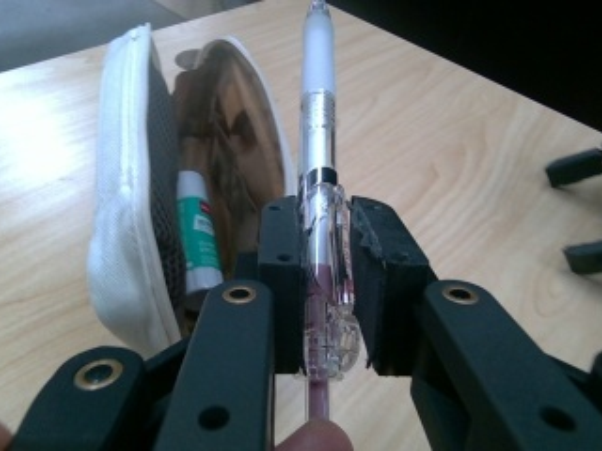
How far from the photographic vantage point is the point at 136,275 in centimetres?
13.9

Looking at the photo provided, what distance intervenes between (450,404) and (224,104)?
21.5cm

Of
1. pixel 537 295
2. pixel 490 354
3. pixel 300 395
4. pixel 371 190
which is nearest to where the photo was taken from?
pixel 490 354

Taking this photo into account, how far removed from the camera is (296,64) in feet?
1.472

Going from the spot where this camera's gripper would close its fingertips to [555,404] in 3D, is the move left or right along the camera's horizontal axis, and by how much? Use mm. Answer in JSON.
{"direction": "right", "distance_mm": 26}

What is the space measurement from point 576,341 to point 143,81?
291mm

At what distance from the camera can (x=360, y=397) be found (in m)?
0.217

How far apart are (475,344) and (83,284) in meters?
0.236

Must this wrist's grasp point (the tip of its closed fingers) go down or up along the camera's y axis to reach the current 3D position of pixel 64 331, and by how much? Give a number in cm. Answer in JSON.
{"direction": "down", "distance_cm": 5.6}

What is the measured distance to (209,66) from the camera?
27.0 centimetres

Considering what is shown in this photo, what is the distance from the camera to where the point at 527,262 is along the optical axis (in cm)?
30.0

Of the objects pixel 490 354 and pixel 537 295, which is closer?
pixel 490 354

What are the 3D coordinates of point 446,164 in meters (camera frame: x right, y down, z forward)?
(0.128, -0.054, 0.364)

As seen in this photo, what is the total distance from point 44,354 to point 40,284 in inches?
1.80

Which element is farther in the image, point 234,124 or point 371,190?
point 371,190

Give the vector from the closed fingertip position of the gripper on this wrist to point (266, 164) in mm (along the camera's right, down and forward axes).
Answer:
(-22, -31, 85)

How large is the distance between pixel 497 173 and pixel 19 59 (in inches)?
70.62

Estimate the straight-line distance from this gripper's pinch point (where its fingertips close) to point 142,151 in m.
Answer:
0.084

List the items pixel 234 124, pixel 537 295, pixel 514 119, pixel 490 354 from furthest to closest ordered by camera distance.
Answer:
pixel 514 119
pixel 537 295
pixel 234 124
pixel 490 354

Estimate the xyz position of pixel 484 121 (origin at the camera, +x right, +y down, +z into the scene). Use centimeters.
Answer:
(18.6, -10.6, 42.2)

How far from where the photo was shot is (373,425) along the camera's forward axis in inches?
8.22

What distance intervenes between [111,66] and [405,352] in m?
0.203

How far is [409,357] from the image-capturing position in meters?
0.081

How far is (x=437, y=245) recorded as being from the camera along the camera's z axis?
11.76 inches

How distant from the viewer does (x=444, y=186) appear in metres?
0.344

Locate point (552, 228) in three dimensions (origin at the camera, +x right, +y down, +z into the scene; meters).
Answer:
(0.198, 0.002, 0.328)

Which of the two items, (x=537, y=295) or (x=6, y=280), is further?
(x=537, y=295)
